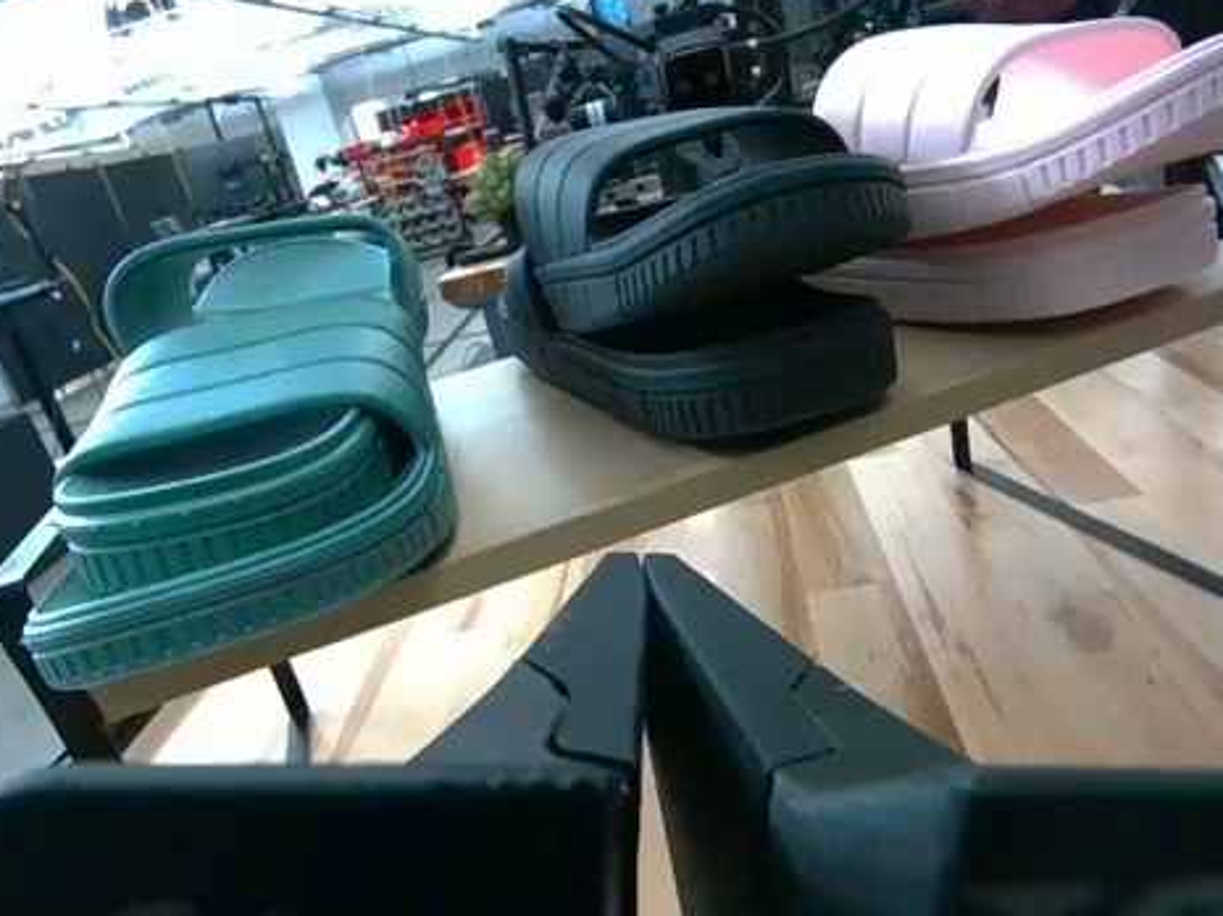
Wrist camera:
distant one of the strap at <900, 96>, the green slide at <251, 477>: the strap
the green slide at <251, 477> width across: 9.6 centimetres
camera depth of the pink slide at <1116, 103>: 20.6 centimetres
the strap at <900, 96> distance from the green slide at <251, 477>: 22.5 centimetres
